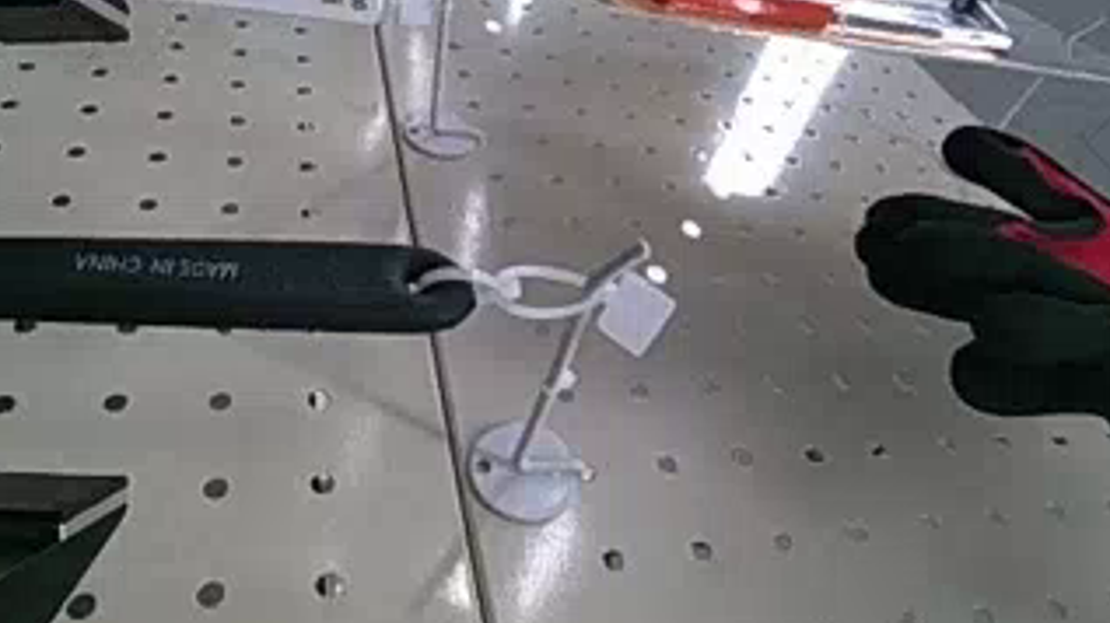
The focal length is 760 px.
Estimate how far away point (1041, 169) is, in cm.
25.4
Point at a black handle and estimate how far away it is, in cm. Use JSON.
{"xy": [281, 285], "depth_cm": 14.4}
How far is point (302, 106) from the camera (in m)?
0.34
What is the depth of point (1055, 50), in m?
0.35
